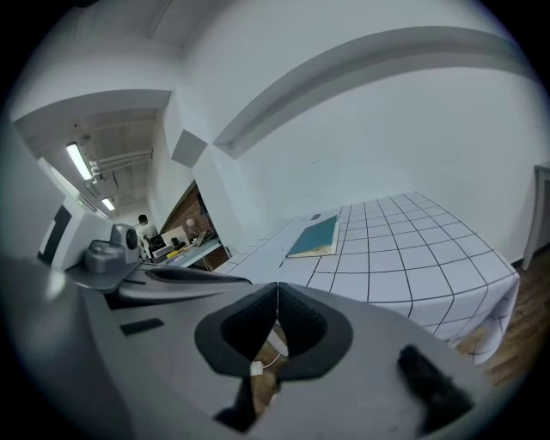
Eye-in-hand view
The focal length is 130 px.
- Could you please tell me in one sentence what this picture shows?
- It is a fisheye view past a dark gripper toward a table with a checked cloth and a flat teal item on it, in a white-walled room.
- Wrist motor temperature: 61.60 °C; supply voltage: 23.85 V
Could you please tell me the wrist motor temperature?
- The wrist motor temperature is 61.60 °C.
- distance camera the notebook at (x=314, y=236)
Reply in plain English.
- The distance between the lens and the notebook at (x=314, y=236) is 0.400 m.
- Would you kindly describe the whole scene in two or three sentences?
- A wide, rounded camera view looks over a gripper with black fingertips toward a table draped in a white cloth with dark grid lines, where a flat teal item with a pale edge lies. The walls are plain white, and part of a wooden-looking floor shows at the right. On the left, the room continues toward a cluttered work area with ceiling lights and a person in the background.
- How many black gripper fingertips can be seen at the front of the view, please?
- There are two black gripper fingertips.
